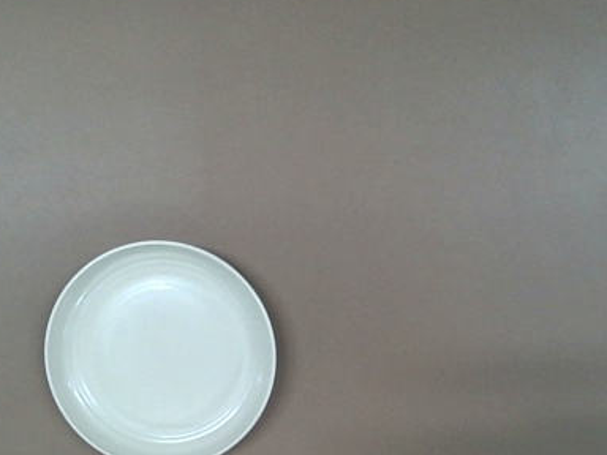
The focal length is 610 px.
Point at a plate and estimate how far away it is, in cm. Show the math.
Location: (157, 343)
Opposite edges: (45, 354), (275, 354)
Span in pixels = 275 − 45 = 230 px
True span ≈ 19.8 cm
Distance = focal length × true span ÷ span in pixels = 610 × 19.8 ÷ 230 = 52.5 cm
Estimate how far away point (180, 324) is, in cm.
53.5
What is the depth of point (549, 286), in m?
0.52
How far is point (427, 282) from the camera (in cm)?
52.8
